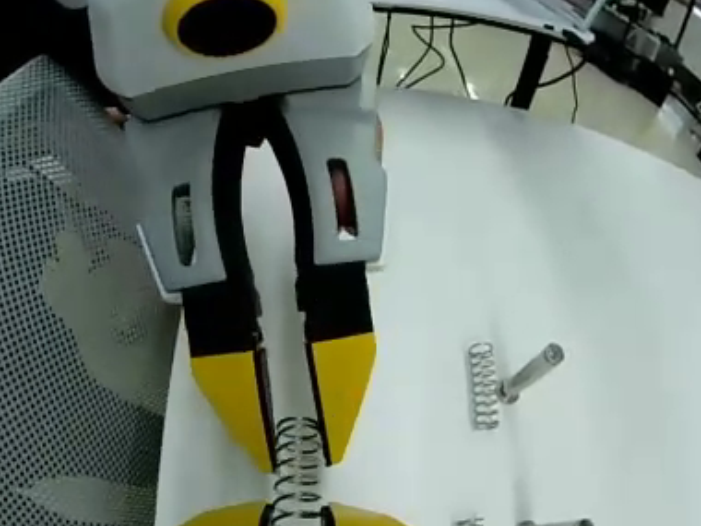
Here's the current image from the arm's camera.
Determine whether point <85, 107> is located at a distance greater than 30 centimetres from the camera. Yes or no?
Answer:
no
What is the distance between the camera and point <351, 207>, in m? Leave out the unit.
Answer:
0.125
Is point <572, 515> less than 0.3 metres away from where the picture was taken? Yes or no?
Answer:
yes
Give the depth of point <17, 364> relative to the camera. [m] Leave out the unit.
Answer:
0.131
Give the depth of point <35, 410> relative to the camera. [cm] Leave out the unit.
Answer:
13.5
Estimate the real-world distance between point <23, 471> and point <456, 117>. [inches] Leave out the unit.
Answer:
19.3
